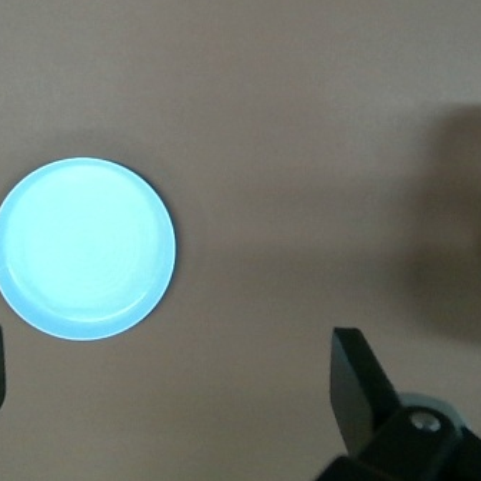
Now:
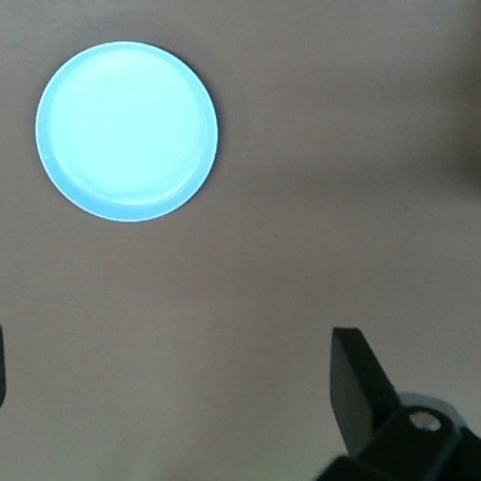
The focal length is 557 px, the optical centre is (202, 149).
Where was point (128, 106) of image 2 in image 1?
[88, 221]
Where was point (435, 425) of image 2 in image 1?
on the gripper
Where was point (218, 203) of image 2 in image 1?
[170, 326]
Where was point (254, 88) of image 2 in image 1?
[214, 212]
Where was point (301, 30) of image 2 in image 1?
[263, 161]
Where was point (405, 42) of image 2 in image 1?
[360, 180]
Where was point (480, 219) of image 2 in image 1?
[427, 358]
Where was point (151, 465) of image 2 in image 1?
out of view
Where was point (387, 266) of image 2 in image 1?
hidden
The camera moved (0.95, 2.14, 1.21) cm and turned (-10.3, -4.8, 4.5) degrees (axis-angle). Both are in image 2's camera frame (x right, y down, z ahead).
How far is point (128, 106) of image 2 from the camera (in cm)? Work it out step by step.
Same point in image 1: (88, 221)
Lens distortion: small
Without the rotation = (88, 221) rotated by (10.3, 4.8, -4.5) degrees = (139, 127)
Shift in y = 127 - 106 = 21 px
Pixels from centre = 127 - 149 = -22 px
Depth = (focal length * move down - pixels from centre * move ahead) / shift = (557 * 2.14 - (-22) * 1.21) / 21 = (1191.98 - (-26.62)) / 21 = 1218.6 / 21 = 58.0 cm
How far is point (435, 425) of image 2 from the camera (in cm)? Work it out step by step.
Same point in image 1: it moves with the camera, so can't triangulate
Depth ≈ 10.3 cm
